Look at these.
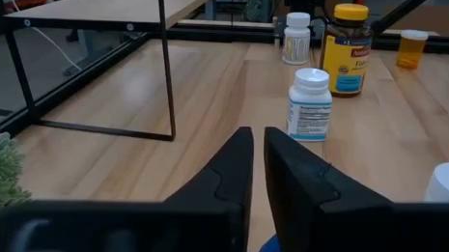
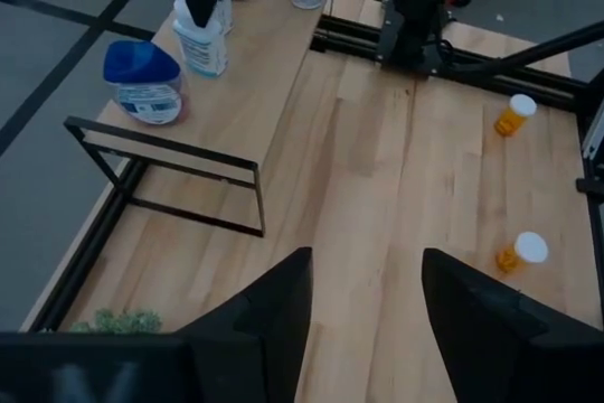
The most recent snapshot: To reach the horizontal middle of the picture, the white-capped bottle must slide right.
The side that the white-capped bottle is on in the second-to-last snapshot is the right.
